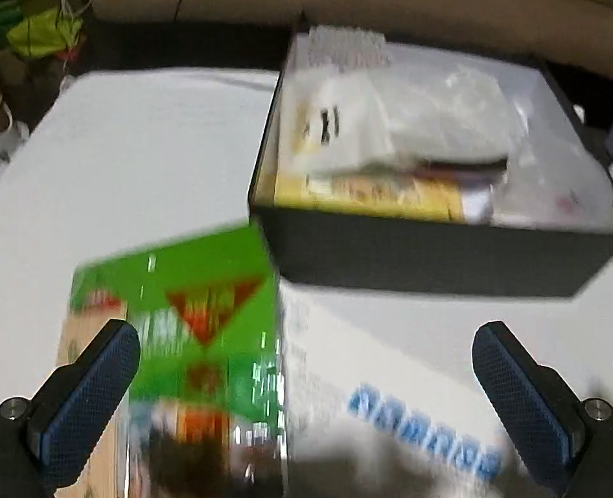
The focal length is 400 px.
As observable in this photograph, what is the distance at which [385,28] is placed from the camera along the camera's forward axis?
2.862 feet

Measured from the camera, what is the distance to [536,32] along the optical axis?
81.8cm

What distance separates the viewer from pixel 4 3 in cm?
98.2

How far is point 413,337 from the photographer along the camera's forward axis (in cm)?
34.0

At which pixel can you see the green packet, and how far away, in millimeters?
[192, 309], 298 millimeters

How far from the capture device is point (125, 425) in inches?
10.15

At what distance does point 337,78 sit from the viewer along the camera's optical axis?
416 millimetres

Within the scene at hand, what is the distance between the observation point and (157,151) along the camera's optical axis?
459mm

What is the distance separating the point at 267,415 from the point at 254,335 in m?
0.059

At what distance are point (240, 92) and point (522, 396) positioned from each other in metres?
0.528

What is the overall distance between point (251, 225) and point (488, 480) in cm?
27.1

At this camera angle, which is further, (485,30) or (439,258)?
(485,30)

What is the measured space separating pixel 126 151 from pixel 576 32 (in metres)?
1.158

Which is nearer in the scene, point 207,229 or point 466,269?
point 466,269

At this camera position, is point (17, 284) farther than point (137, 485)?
Yes

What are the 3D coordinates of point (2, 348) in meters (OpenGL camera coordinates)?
(-0.303, -0.109, -0.307)

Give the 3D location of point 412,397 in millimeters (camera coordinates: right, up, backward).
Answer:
(82, -118, -289)

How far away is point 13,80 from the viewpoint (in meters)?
1.122
